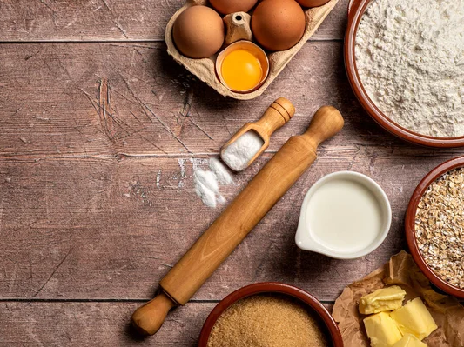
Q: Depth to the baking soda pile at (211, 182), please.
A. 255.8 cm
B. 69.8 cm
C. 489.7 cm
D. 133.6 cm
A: B.
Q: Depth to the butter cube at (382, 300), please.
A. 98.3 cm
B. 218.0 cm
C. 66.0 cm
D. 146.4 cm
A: C.
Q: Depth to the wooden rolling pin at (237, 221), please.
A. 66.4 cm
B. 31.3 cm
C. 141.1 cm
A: A.
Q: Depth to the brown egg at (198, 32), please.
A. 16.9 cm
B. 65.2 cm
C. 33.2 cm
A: B.
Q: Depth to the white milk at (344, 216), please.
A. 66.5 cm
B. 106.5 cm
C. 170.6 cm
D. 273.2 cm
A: A.
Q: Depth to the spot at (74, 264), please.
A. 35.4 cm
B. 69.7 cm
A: B.
